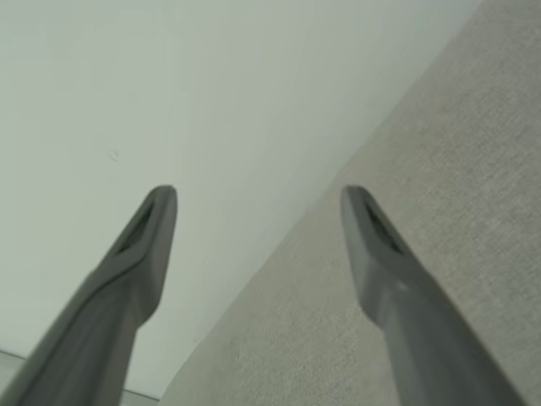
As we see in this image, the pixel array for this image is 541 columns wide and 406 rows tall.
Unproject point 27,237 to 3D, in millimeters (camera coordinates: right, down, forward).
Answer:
(-459, 64, 761)

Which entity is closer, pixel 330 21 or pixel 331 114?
pixel 330 21

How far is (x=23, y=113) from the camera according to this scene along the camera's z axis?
610 mm

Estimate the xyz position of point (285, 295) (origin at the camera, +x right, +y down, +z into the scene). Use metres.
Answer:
(0.015, 0.092, 0.425)

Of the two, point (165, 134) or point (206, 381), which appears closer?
point (206, 381)

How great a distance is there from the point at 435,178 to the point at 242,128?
0.38 m

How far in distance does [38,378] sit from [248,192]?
2.056 ft

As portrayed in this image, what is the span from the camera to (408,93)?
0.39m

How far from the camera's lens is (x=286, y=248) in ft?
1.59

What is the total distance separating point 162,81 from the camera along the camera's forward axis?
0.57m

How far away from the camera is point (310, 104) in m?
0.59

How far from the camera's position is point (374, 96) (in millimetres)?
585

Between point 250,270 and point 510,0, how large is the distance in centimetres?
60.6

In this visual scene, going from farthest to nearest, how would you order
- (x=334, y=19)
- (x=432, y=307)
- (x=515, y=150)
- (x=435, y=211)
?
1. (x=334, y=19)
2. (x=435, y=211)
3. (x=515, y=150)
4. (x=432, y=307)

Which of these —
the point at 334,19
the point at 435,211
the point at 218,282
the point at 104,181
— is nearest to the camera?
the point at 435,211

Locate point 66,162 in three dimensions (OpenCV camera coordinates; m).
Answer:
(-0.336, -0.067, 0.661)

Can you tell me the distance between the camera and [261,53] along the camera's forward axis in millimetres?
549

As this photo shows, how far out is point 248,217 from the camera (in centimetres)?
72.0

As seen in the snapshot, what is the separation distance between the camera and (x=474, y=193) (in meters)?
0.25

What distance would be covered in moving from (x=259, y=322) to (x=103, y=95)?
39.7 cm

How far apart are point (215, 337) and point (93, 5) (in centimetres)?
47.4

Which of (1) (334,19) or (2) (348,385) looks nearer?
(2) (348,385)

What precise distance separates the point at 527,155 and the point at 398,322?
19.8 cm
